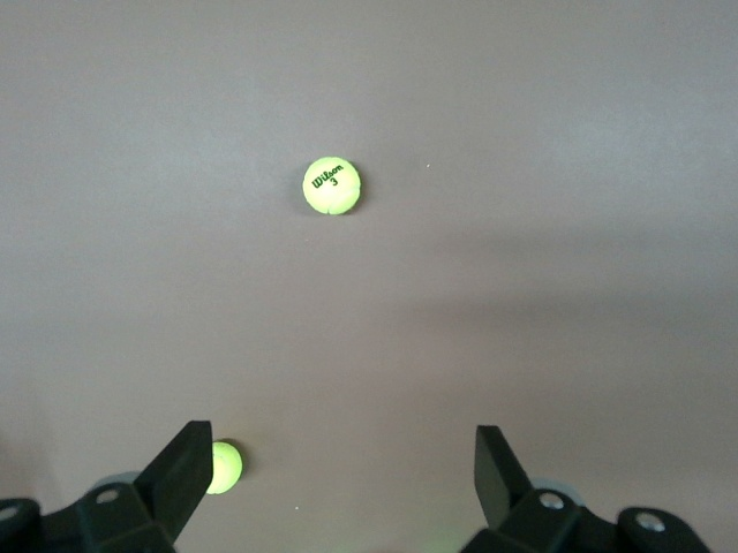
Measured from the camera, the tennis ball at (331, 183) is 20.3 inches away.
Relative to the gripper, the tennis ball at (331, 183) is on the left.
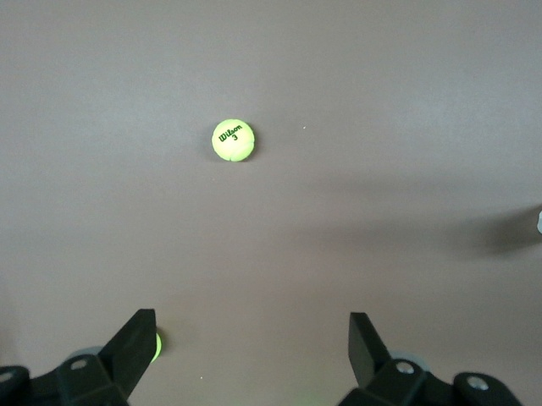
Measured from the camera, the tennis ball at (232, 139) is 20.3 inches away.
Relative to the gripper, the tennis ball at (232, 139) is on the left.
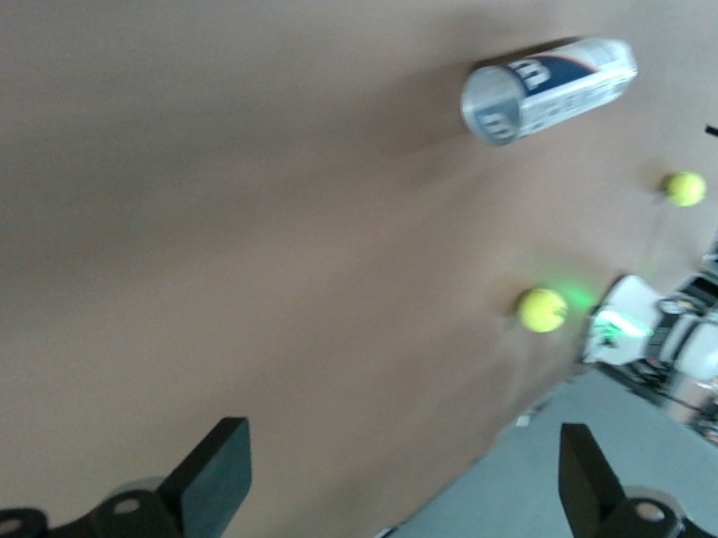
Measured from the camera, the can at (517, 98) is 19.1 inches away.
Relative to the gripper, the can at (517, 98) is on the right.
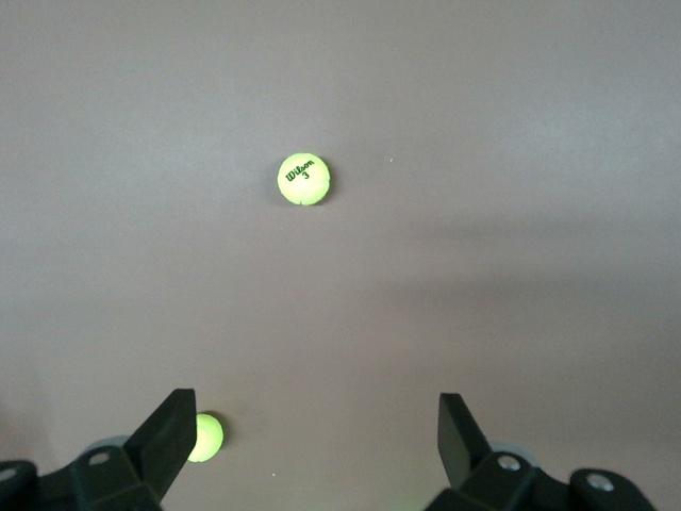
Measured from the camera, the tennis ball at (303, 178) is 20.6 inches away.
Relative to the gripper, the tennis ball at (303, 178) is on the left.
